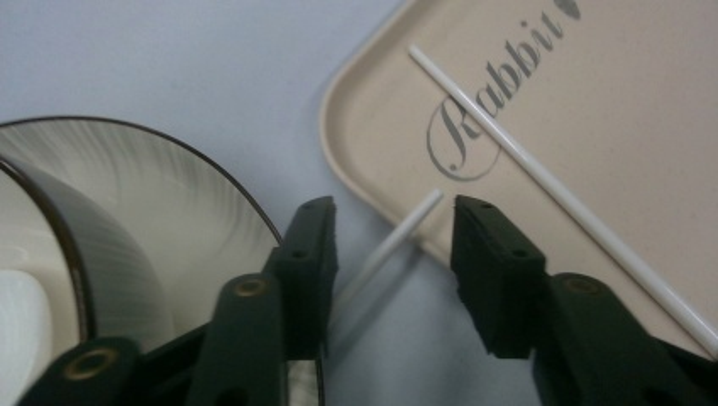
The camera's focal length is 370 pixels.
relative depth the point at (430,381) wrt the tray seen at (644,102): -2 centimeters.
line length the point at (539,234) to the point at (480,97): 6 centimeters.
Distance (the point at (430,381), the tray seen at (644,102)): 14 centimeters.
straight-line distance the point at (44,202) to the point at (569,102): 17 centimeters.
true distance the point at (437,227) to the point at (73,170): 13 centimeters.
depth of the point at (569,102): 15 centimeters.
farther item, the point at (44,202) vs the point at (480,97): The point at (480,97).
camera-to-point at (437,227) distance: 13 centimeters.
